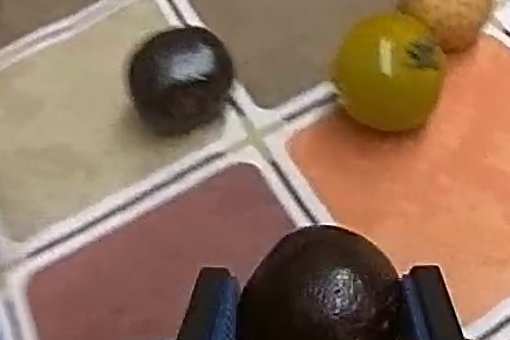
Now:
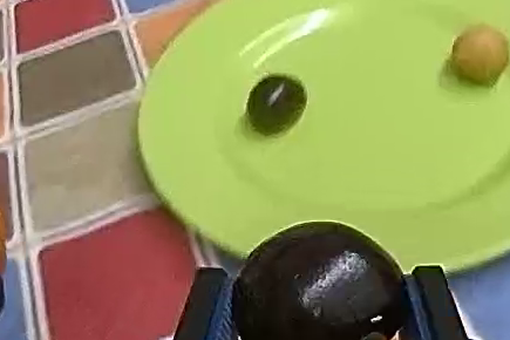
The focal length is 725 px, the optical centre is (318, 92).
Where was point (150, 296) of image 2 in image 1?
out of view
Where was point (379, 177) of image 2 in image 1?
out of view
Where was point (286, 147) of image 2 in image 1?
out of view
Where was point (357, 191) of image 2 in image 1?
out of view
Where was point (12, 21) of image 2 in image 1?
out of view
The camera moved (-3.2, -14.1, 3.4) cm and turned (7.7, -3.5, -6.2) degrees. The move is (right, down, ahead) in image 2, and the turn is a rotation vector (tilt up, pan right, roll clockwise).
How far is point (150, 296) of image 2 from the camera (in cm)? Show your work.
In image 1: out of view, so can't triangulate
Depth ≈ 27.5 cm
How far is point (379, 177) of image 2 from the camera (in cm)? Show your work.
In image 1: out of view, so can't triangulate
Depth ≈ 30.8 cm
